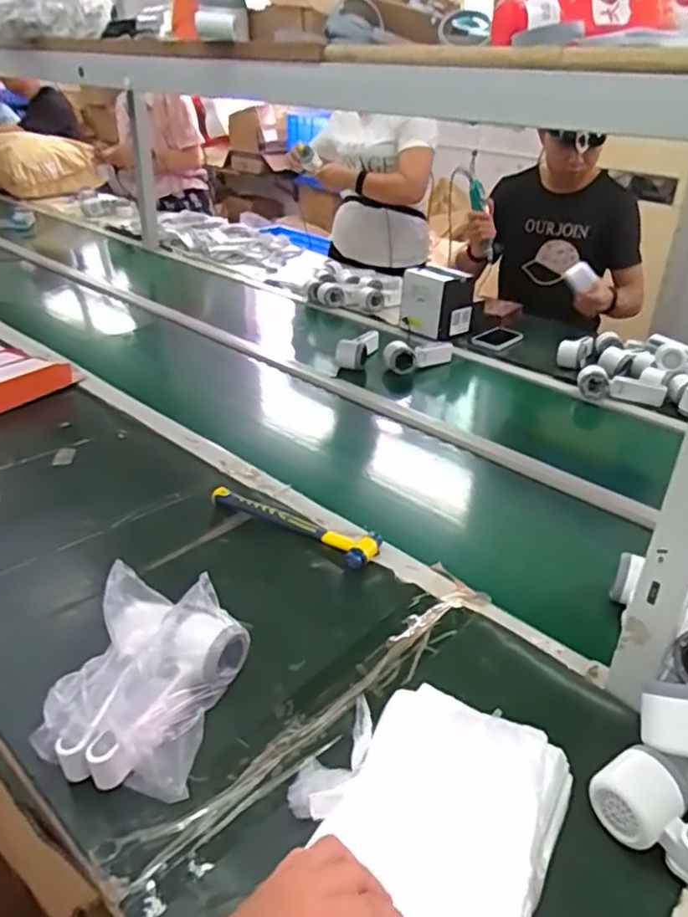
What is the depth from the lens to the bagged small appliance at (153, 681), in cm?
56.6
